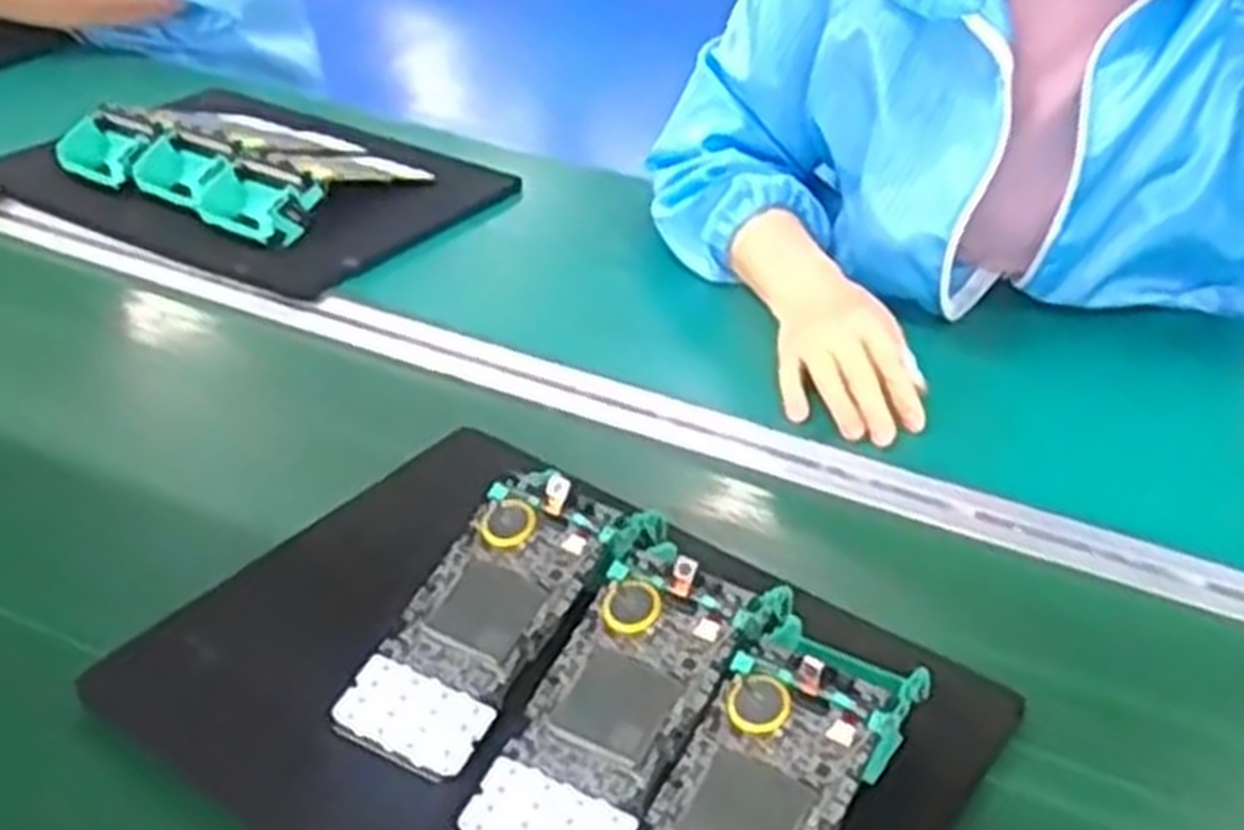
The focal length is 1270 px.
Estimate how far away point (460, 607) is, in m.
0.566
